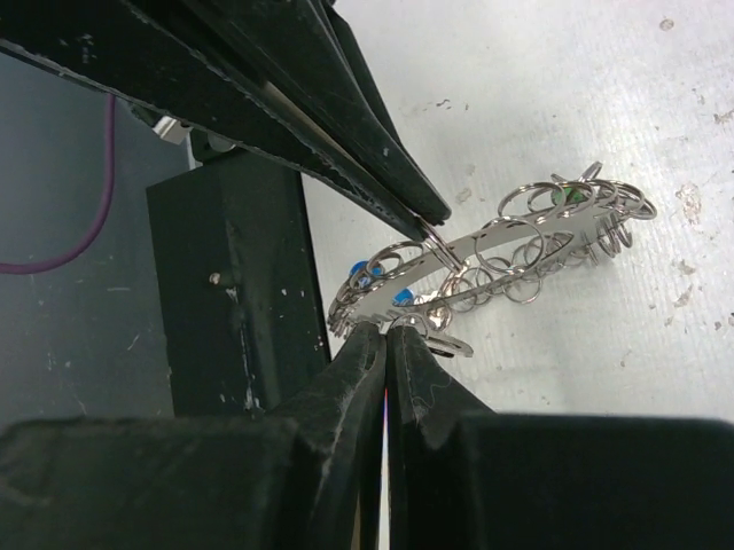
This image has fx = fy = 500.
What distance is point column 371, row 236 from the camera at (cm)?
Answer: 32.9 centimetres
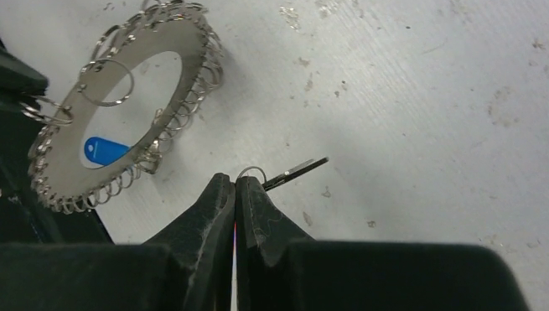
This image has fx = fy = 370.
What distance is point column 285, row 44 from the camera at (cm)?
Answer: 26.3 centimetres
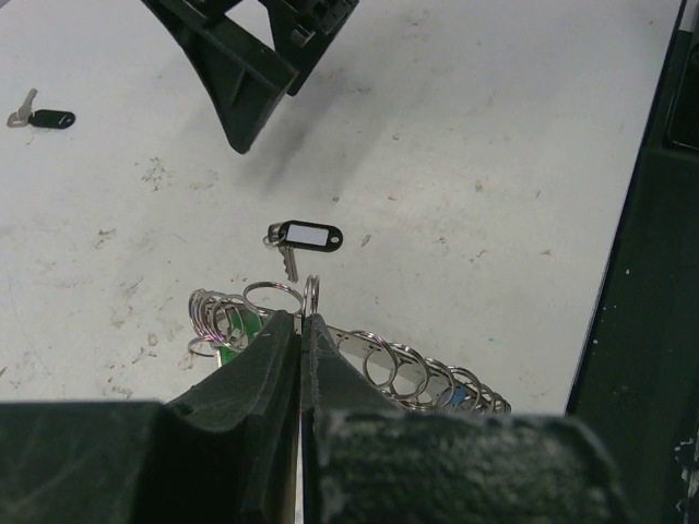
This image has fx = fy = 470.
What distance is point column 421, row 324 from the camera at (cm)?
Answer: 31.6 centimetres
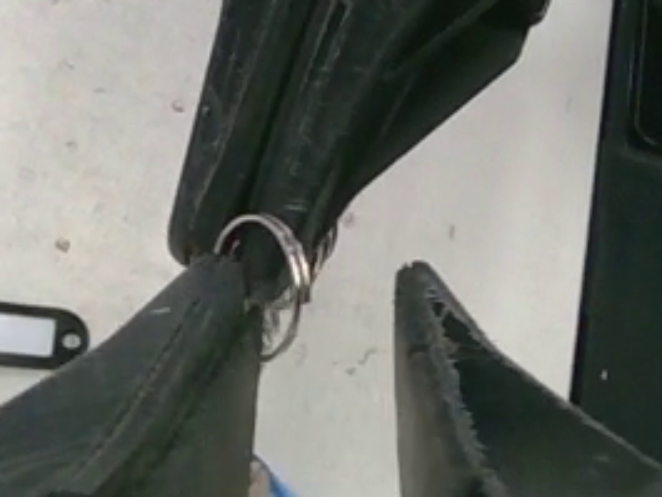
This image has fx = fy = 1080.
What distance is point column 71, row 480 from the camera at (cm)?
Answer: 7.6 centimetres
